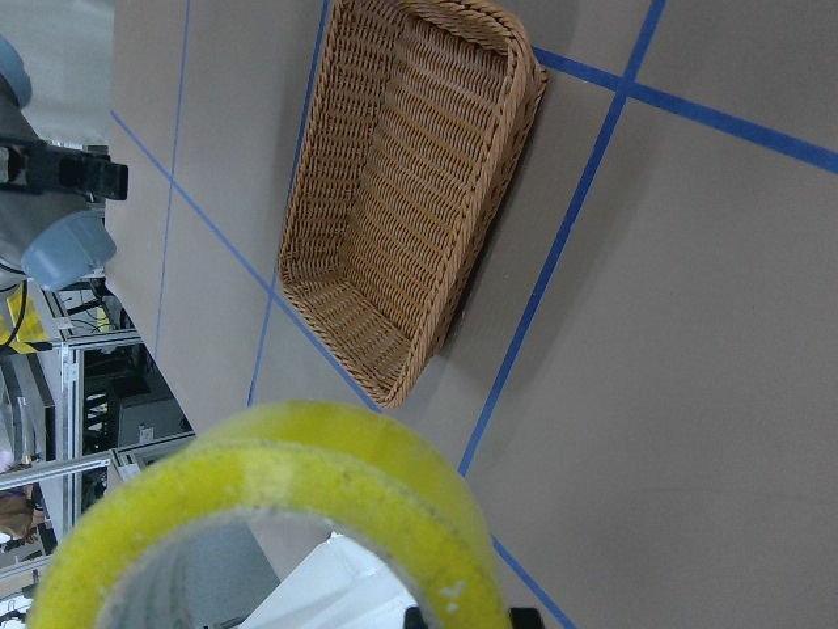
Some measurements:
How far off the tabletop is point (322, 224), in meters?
Around 0.033 meters

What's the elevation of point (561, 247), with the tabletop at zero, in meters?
Around 0.000 meters

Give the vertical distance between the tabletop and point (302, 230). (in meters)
Around 0.052 meters

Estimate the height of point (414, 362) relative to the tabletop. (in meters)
Around 0.063 meters

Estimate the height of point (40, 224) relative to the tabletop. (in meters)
Around 0.306 meters

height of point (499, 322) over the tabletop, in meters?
Around 0.000 meters

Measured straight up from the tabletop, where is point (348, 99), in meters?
Around 0.040 meters

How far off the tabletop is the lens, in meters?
Around 0.389 meters

